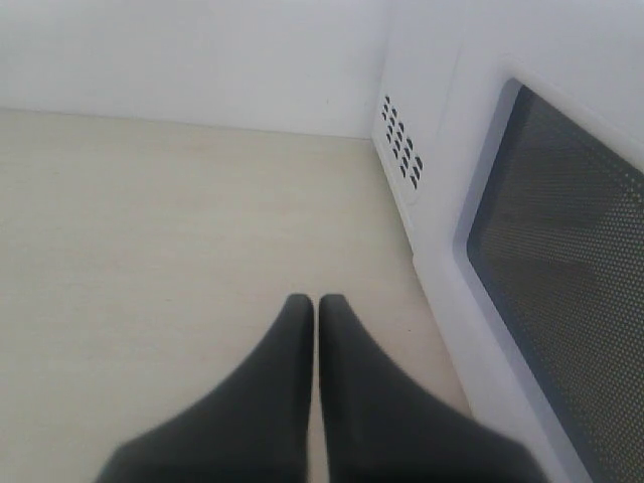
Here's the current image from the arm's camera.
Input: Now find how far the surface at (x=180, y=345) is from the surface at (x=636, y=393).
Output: 27.4 centimetres
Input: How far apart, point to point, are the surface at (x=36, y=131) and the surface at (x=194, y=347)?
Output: 41.2 centimetres
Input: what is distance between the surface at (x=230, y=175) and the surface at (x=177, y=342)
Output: 25.5 centimetres
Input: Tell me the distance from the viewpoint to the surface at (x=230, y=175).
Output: 57.0 centimetres
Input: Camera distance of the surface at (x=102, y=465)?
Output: 27.8 centimetres
